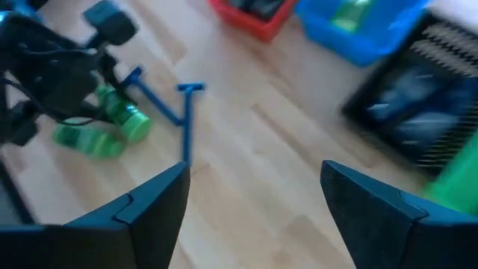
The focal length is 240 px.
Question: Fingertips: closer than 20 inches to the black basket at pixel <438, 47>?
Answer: Yes

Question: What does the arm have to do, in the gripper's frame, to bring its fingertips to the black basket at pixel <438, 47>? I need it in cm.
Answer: 22.0 centimeters to the right, 5.1 centimeters up, 20.0 centimeters forward

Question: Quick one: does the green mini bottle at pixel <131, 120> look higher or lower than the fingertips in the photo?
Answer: Higher

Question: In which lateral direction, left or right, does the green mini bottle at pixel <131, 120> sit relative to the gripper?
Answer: Left

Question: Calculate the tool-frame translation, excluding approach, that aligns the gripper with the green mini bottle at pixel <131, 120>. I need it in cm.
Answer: 14.8 centimeters to the left, 3.9 centimeters down

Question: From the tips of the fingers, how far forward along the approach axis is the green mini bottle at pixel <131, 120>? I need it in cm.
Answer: 20.4 centimeters

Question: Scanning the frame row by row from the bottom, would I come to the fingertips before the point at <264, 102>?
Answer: Yes

